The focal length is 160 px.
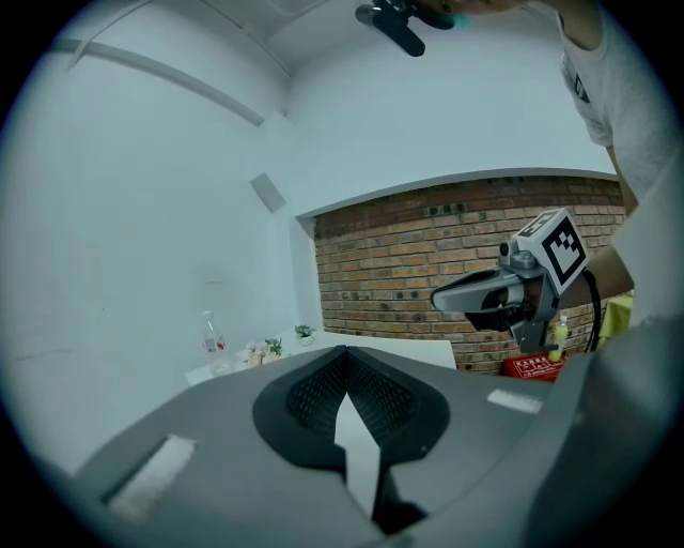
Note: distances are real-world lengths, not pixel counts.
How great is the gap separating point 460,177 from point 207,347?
111.5 cm

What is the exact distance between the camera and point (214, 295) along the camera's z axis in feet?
1.973

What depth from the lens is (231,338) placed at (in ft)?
2.099

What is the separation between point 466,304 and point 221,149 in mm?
1136

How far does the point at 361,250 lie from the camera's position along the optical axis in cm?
88.9

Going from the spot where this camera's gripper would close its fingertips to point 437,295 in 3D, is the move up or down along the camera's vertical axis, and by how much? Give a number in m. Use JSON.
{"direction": "up", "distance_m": 0.023}

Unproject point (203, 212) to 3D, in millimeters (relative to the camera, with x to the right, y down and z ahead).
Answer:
(-627, -264, 568)

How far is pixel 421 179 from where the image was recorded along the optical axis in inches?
23.22

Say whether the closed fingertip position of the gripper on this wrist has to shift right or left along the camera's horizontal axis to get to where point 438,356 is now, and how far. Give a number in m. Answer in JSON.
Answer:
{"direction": "right", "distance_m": 0.298}

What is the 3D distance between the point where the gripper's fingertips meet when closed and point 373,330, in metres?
0.836

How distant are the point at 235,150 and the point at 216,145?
0.397 ft

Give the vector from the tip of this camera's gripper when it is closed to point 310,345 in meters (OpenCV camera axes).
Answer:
(-0.147, 0.267, 0.539)

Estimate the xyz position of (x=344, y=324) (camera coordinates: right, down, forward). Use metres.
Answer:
(0.011, 0.333, 0.962)

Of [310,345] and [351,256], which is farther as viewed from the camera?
[351,256]

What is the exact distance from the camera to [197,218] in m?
0.543

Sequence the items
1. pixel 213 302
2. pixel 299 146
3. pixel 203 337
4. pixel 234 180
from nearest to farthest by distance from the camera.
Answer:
pixel 203 337, pixel 213 302, pixel 234 180, pixel 299 146

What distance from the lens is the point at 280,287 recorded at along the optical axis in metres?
0.904

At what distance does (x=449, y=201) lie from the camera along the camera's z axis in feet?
2.162

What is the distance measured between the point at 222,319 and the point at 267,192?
709 mm

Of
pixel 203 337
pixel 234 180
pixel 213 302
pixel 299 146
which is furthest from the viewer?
pixel 299 146

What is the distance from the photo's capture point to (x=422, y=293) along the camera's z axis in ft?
2.463

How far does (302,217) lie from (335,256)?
307mm

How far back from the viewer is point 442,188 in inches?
26.18

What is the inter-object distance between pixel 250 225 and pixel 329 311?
2.280 ft

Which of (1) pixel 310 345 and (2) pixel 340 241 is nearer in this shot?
(1) pixel 310 345

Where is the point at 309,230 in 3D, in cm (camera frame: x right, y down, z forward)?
(-21.5, -26.0, 100.8)

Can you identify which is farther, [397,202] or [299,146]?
[299,146]
